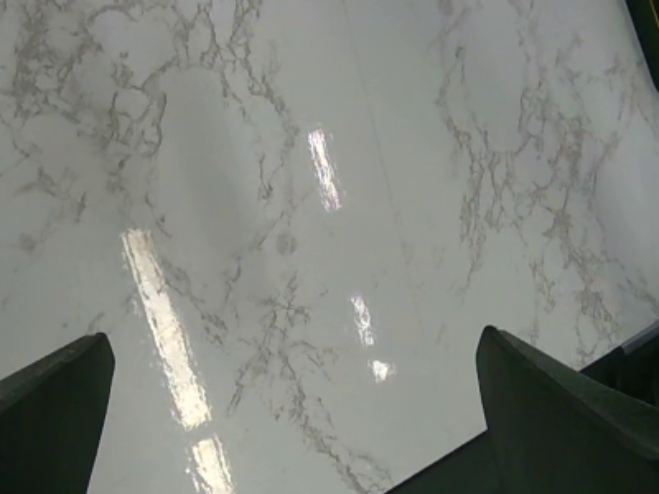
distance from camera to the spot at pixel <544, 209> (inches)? ~18.8 in
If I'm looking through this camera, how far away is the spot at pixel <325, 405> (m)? ~0.374 m
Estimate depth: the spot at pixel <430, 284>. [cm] ~41.8 cm
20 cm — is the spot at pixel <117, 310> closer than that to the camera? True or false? false
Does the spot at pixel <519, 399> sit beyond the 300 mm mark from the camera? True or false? false
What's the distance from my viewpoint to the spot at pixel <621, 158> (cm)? ~52.9 cm
